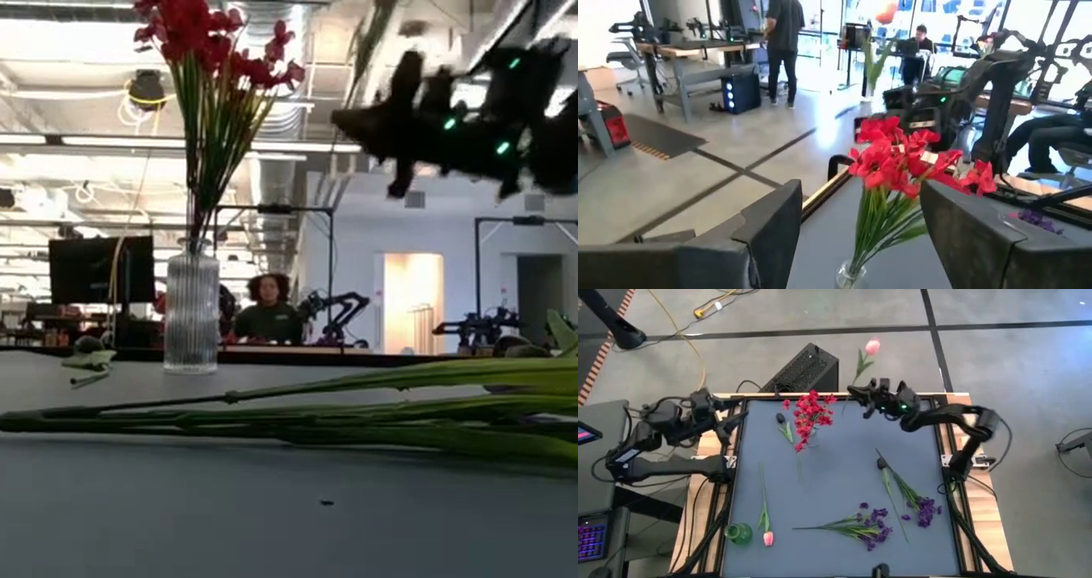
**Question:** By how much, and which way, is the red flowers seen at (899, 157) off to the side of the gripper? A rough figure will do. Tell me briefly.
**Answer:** 5 centimetres to the right, approximately.

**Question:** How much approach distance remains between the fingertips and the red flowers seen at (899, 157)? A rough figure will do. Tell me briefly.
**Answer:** 16 centimetres in the pointing direction.

